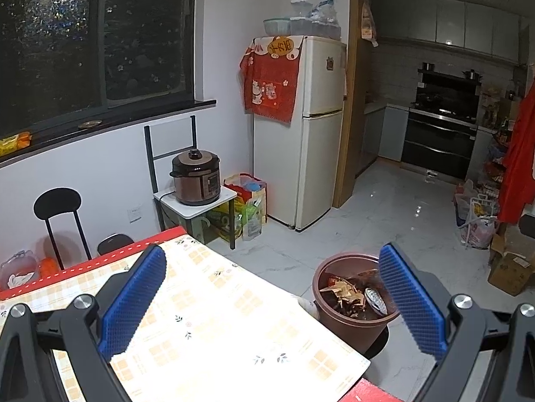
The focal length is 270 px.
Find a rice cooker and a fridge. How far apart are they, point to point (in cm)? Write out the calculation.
Rice cooker: pixel (194, 173), depth ~ 137.2 cm
Fridge: pixel (295, 155), depth ~ 178.2 cm
Difference in the image plane ~ 57.6 cm
Depth difference = 178.2 - 137.2 = 41.0 cm
Straight-line distance = sqrt(difference in the image plane**2 + depth difference**2) = sqrt(57.6**2 + 41.0**2) = 70.7 cm
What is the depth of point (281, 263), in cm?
167.1
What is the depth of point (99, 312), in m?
0.065
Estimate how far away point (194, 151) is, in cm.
148.2
